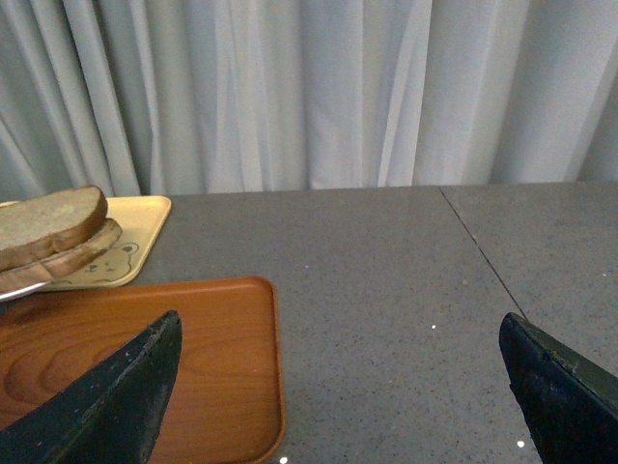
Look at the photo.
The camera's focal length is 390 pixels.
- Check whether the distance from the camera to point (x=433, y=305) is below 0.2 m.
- No
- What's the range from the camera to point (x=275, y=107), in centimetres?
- 61.4 cm
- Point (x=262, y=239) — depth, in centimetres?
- 56.1 cm
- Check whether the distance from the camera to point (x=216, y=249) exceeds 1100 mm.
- No
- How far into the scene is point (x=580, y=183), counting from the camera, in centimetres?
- 70.9 cm
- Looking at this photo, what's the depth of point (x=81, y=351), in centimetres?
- 39.3 cm
